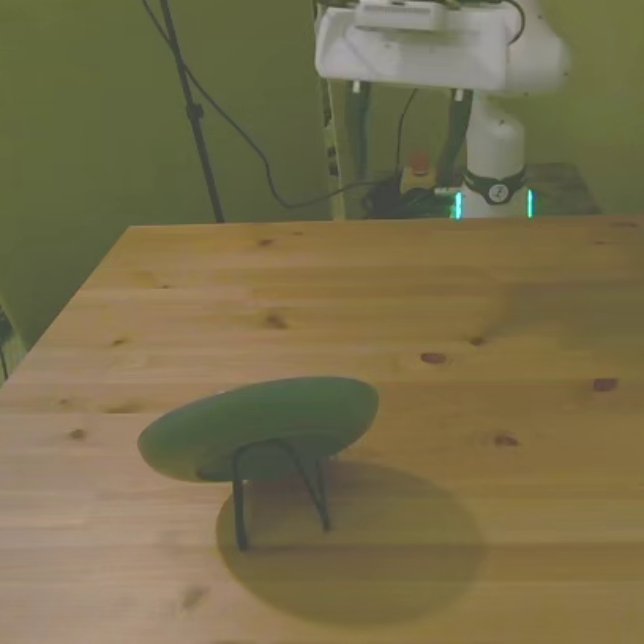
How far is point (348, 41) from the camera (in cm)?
62.5
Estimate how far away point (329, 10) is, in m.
0.619
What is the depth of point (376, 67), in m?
0.620
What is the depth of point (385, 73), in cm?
61.9
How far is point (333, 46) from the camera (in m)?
0.629
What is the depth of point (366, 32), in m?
0.621
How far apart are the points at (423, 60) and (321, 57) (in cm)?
10.8
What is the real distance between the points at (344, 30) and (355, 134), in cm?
10.4
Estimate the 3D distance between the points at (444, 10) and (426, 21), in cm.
1.9
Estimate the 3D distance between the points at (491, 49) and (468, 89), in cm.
4.4
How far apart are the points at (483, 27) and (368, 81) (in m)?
0.127
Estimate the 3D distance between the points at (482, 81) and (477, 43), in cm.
3.6
